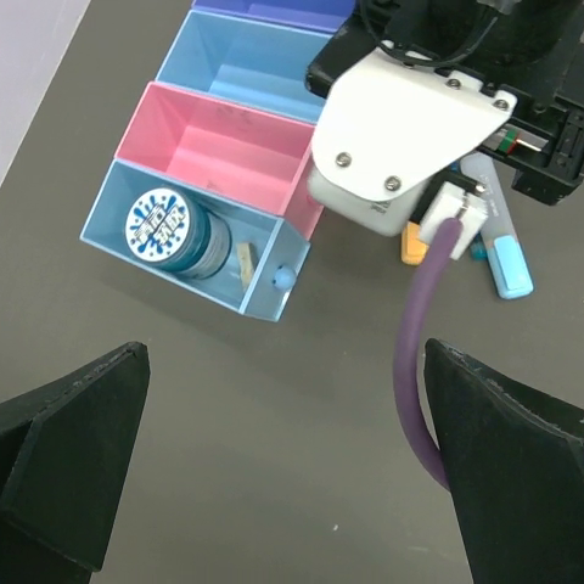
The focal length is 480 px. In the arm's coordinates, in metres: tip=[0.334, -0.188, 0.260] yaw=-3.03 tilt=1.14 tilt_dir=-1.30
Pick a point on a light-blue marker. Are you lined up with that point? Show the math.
Light-blue marker: pixel (505, 250)
Going straight down, the gripper lands at: (386, 389)
Gap right in the picture ~ 0.094 m
Gap up in the picture ~ 0.098 m
Picture right, in the arm's axes = (cos(yaw), sin(yaw)) = (cos(-3.03), sin(-3.03)) = (-0.994, -0.111)
Picture up, in the arm's axes = (-sin(yaw), cos(yaw)) = (0.111, -0.994)
Move = gap right * picture right + gap up * picture up = 0.094 * (-0.994, -0.111) + 0.098 * (0.111, -0.994) = (-0.083, -0.108) m
Target = tip + move = (0.334, -0.188) + (-0.083, -0.108) = (0.251, -0.296) m
Length of the move = sqrt((-0.083)**2 + (-0.108)**2) = 0.136 m
Lined up (within 0.02 m)? 0.136 >= 0.02, so no
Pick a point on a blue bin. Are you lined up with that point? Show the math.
Blue bin: pixel (280, 248)
Going straight down, the gripper lands at: (386, 389)
Gap right in the picture ~ -0.063 m
Gap up in the picture ~ 0.100 m
Picture right, in the arm's axes = (cos(yaw), sin(yaw)) = (cos(-3.03), sin(-3.03)) = (-0.994, -0.111)
Picture up, in the arm's axes = (-sin(yaw), cos(yaw)) = (0.111, -0.994)
Move = gap right * picture right + gap up * picture up = -0.063 * (-0.994, -0.111) + 0.100 * (0.111, -0.994) = (0.074, -0.092) m
Target = tip + move = (0.334, -0.188) + (0.074, -0.092) = (0.408, -0.280) m
Length of the move = sqrt(0.074**2 + (-0.092)**2) = 0.118 m
Lined up (within 0.02 m)? 0.118 >= 0.02, so no
